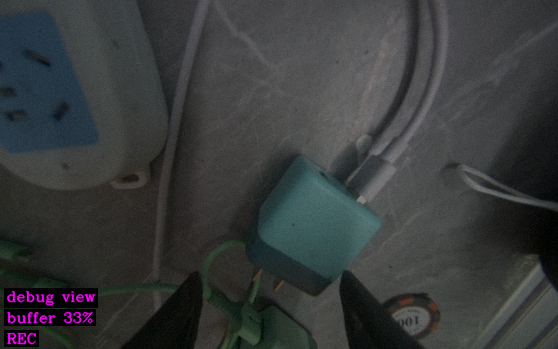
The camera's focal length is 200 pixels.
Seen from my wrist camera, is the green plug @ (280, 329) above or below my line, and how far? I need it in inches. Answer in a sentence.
The up/down move of the end effector in its own frame that lines it up with the green plug @ (280, 329) is 1.5 inches down.

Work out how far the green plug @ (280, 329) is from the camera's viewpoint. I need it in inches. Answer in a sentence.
The camera is separated from the green plug @ (280, 329) by 4.4 inches.

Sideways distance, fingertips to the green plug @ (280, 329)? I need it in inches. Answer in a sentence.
For the fingers to line up with the green plug @ (280, 329), the hand should shift 0.2 inches right.

